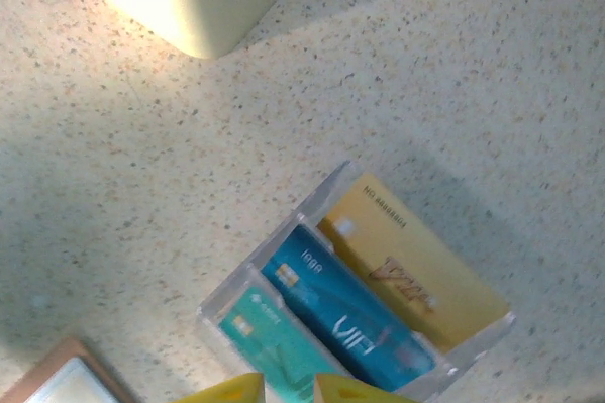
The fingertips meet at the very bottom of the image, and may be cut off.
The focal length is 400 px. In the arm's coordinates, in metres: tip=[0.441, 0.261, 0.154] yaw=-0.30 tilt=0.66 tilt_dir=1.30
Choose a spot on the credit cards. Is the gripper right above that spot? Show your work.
Credit cards: pixel (346, 312)
Going straight down, the gripper lands at: (292, 359)
Offset right in the picture ≈ 0.025 m
Offset up in the picture ≈ 0.023 m
Picture right, in the arm's axes = (cos(yaw), sin(yaw)) = (cos(-0.30), sin(-0.30)) = (0.955, -0.296)
Picture up, in the arm's axes = (-sin(yaw), cos(yaw)) = (0.296, 0.955)
Move = offset right * picture right + offset up * picture up = 0.025 * (0.955, -0.296) + 0.023 * (0.296, 0.955) = (0.031, 0.015) m
Target = tip + move = (0.441, 0.261) + (0.031, 0.015) = (0.472, 0.276) m
Distance to move = sqrt(0.031^2 + 0.015^2) = 0.034 m
Lined up (within 0.02 m)? 0.034 >= 0.02, so no
